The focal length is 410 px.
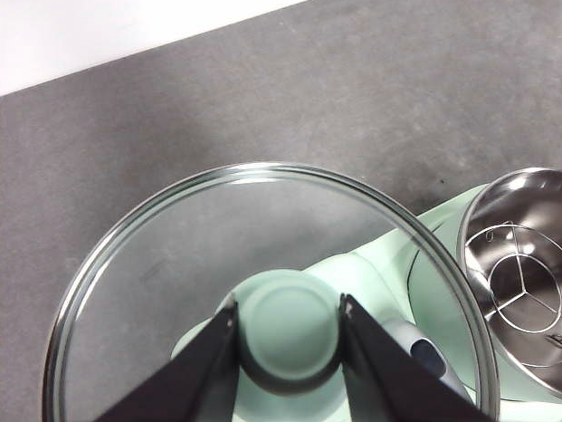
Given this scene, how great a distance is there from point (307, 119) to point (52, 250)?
0.28 m

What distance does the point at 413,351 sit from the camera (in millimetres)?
260

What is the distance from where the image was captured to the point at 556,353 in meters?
0.33

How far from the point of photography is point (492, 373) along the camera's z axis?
0.481ft

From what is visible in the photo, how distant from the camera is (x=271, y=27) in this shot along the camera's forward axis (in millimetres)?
502

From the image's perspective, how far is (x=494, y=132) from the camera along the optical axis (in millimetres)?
473

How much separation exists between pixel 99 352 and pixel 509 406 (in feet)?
1.09

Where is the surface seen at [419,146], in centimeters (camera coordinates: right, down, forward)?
(15.4, -7.2, 45.5)

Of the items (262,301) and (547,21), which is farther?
(547,21)

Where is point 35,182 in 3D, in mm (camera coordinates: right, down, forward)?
(-236, -27, 404)

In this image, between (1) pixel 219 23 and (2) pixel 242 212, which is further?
(1) pixel 219 23

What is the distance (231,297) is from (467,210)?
0.21 metres

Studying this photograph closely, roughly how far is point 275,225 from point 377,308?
0.14 metres

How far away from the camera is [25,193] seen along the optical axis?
0.40 metres

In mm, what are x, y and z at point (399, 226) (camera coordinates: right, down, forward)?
(48, 6, 164)

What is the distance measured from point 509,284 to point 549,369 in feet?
0.24

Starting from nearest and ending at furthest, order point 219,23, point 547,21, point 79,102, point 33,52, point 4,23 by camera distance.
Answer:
point 4,23, point 33,52, point 79,102, point 219,23, point 547,21

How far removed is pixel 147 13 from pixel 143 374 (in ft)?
1.17

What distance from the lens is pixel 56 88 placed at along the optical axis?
0.45m

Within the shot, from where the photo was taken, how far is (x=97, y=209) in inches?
15.72

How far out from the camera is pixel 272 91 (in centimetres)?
46.5

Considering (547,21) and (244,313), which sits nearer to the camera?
(244,313)

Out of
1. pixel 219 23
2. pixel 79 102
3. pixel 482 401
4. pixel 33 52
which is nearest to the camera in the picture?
pixel 482 401
